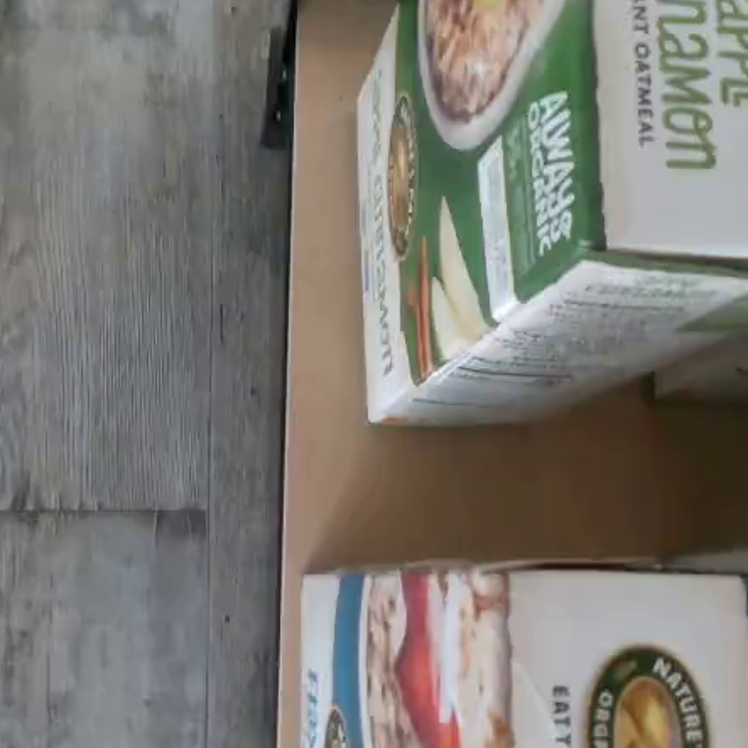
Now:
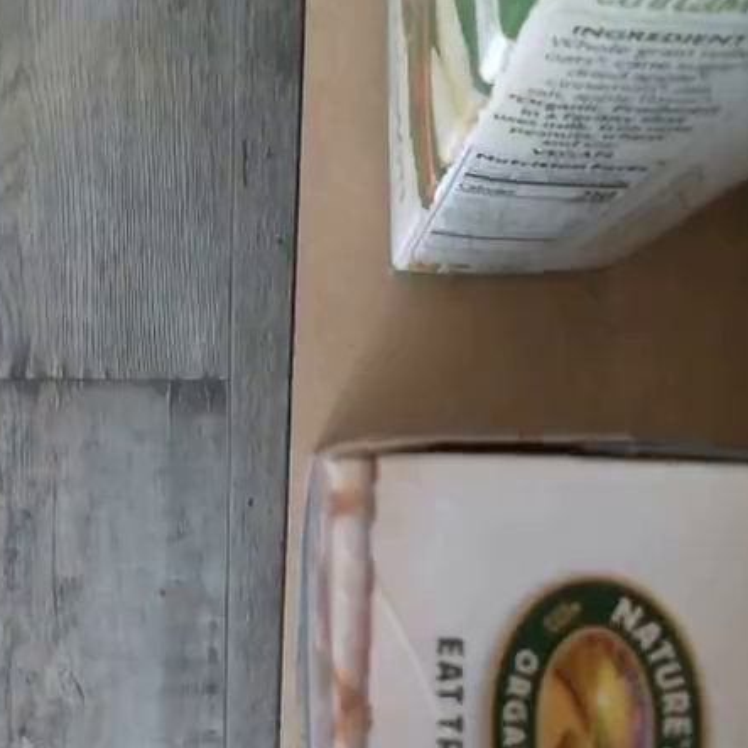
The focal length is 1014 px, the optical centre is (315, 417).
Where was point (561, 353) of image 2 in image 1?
[502, 490]
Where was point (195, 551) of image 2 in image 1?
[177, 664]
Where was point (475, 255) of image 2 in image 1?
[441, 414]
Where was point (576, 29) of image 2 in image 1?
[567, 301]
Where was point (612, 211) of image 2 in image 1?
[554, 389]
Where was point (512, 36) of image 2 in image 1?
[523, 301]
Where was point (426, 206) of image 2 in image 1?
[417, 383]
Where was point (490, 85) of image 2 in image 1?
[498, 323]
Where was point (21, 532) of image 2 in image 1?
[18, 651]
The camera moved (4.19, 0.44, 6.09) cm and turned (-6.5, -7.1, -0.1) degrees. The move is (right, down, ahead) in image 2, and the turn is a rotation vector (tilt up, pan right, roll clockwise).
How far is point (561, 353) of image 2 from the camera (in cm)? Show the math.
Same point in image 1: (502, 490)
Lens distortion: small
With the camera's turn undone = (502, 490) rotated by (6.5, 7.1, 0.1) degrees = (635, 376)
Shift in x = 635 - 561 = 74 px
Pixels from centre = 635 - 315 = 320 px
Depth = (focal length × move right - pixels from centre × move ahead) / shift = (1014 × 4.19 - 320 × 6.09) / 74 = (4248.66 - 1948.8) / 74 = 2299.86 / 74 = 31.1 cm
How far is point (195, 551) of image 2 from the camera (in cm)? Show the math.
Same point in image 1: (177, 664)
Lens distortion: small
With the camera's turn undone = (177, 664) rotated by (6.5, 7.1, 0.1) degrees = (305, 543)
Shift in x = 305 - 195 = 110 px
Pixels from centre = 305 - 315 = -10 px
Depth = (focal length × move right - pixels from centre × move ahead) / shift = (1014 × 4.19 - (-10) × 6.09) / 110 = (4248.66 - (-60.9)) / 110 = 4309.56 / 110 = 39.2 cm
